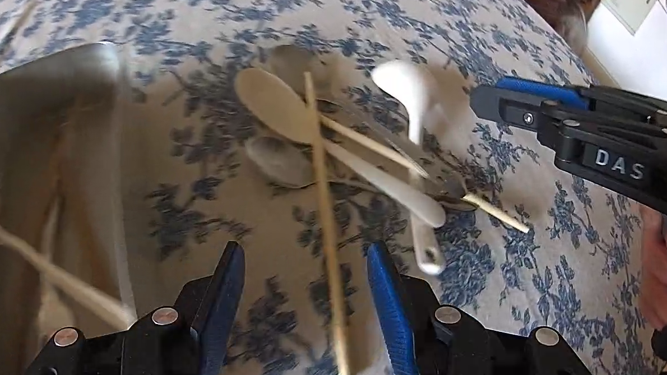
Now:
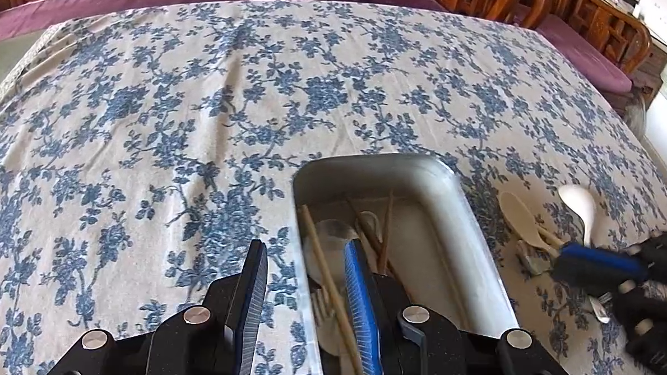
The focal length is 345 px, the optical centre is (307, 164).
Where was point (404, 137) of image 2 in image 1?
[154, 34]
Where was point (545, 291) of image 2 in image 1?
[313, 214]
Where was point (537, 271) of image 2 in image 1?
[291, 182]
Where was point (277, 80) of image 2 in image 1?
[56, 11]
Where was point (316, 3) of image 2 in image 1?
out of view
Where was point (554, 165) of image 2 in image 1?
[382, 41]
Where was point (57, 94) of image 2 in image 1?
out of view
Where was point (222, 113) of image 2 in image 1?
out of view
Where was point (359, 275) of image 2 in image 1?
on the gripper
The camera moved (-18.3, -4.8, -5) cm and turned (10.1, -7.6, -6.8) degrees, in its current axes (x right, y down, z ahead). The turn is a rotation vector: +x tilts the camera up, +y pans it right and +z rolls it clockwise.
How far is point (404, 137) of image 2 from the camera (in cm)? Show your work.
Match in image 1: (154, 34)
Lens distortion: too large to triangulate
Depth ≈ 34.2 cm
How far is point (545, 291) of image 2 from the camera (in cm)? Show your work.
Match in image 1: (313, 214)
Lens distortion: too large to triangulate
Depth ≈ 23.1 cm
